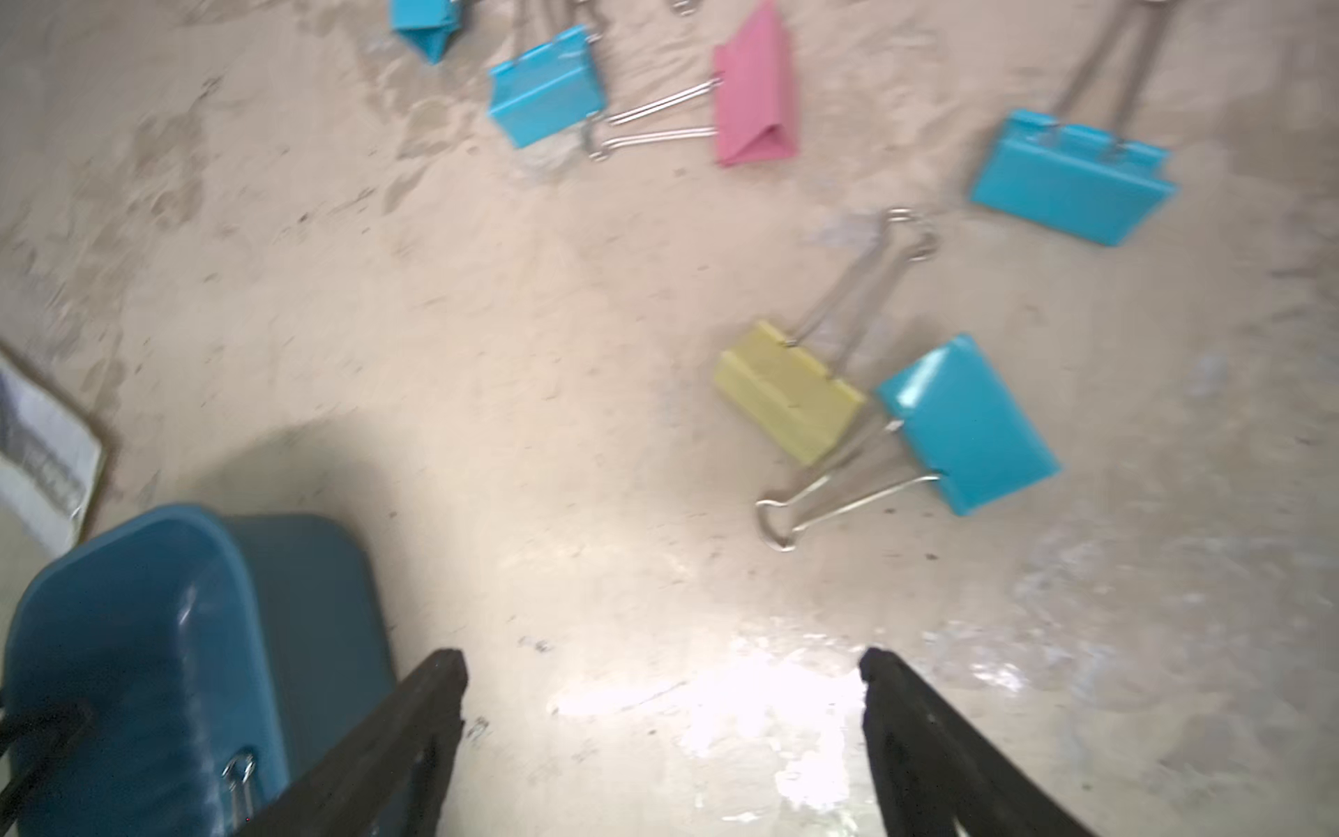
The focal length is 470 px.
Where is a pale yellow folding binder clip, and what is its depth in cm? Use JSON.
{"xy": [792, 393], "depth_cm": 17.6}
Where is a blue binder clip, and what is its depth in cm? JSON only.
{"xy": [1071, 178], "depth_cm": 15.8}
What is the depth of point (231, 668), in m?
0.27
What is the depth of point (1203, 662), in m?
0.15
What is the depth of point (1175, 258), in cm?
16.6
